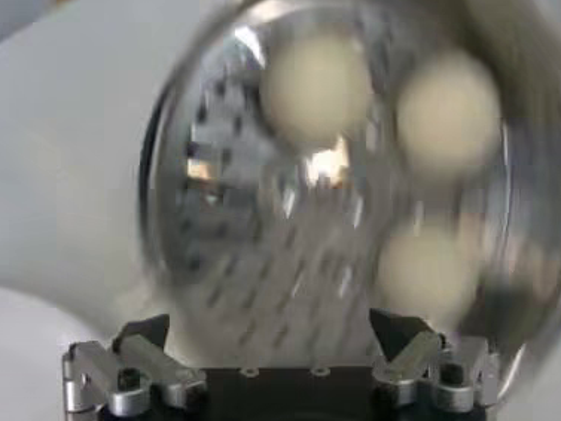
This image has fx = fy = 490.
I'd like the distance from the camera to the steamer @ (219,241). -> 32.8 cm.
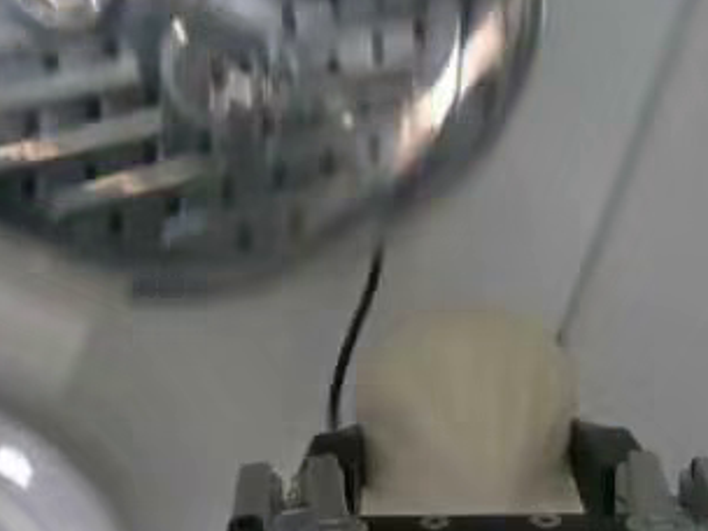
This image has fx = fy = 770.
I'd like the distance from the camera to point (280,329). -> 50.4 cm.
